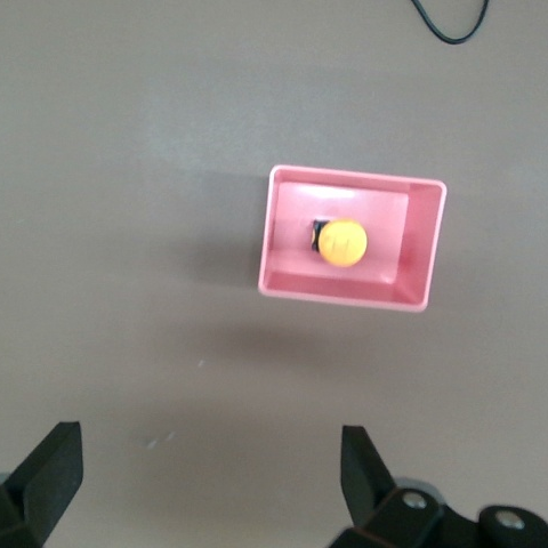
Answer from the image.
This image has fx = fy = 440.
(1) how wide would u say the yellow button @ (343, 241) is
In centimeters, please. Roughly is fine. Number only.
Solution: 4
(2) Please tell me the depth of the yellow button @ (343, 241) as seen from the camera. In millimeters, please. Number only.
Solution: 356
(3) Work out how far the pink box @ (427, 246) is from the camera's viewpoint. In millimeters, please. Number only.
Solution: 374
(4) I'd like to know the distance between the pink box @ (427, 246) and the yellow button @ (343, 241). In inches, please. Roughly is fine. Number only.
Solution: 3
